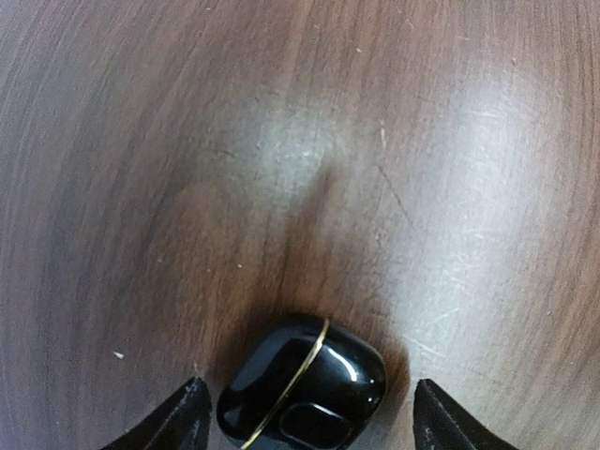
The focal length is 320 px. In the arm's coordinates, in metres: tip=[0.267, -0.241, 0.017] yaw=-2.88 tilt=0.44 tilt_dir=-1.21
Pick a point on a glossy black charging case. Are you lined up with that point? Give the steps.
Glossy black charging case: at (307, 391)
Spot straight below the gripper: (311, 398)
Error right in the picture ≈ -0.001 m
Error up in the picture ≈ 0.009 m
Picture right, in the arm's axes = (cos(yaw), sin(yaw)) = (cos(-2.88), sin(-2.88)) = (-0.966, -0.259)
Picture up, in the arm's axes = (-sin(yaw), cos(yaw)) = (0.259, -0.966)
Move = error right × picture right + error up × picture up = -0.001 × (-0.966, -0.259) + 0.009 × (0.259, -0.966) = (0.003, -0.008) m
Target = tip + move = (0.267, -0.241) + (0.003, -0.008) = (0.270, -0.249) m
Length of the move = √(0.003² + (-0.008)²) = 0.009 m
Lined up (within 0.02 m)? 0.009 < 0.02, so yes
